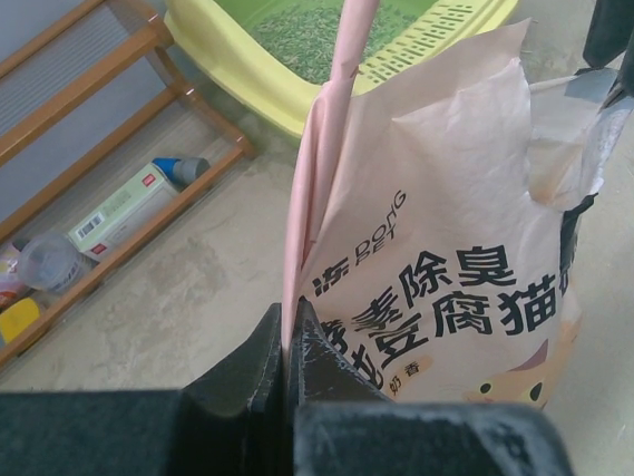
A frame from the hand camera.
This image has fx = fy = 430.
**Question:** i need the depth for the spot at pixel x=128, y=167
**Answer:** around 545 millimetres

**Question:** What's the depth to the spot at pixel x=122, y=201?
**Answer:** around 442 millimetres

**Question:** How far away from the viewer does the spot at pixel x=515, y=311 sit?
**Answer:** around 184 millimetres

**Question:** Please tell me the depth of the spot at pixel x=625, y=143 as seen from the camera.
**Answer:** around 394 millimetres

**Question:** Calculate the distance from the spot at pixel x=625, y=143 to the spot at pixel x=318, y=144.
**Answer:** around 401 millimetres

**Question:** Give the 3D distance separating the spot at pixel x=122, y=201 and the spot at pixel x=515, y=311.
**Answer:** around 391 millimetres

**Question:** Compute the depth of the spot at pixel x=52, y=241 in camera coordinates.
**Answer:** around 446 millimetres

